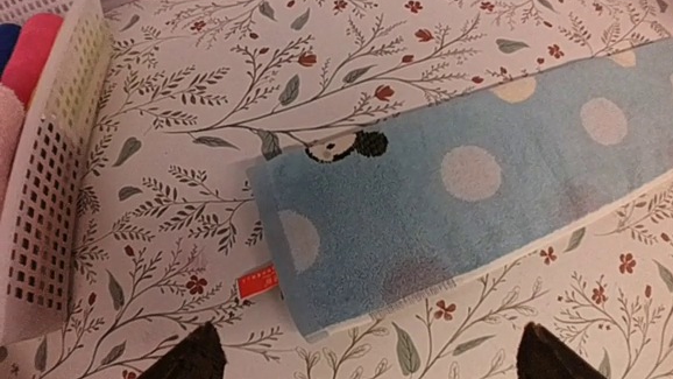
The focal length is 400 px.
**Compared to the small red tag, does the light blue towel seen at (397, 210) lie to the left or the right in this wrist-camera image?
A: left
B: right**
B

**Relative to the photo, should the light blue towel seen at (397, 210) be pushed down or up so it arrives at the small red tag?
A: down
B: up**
A

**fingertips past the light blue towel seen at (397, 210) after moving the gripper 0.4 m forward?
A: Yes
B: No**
A

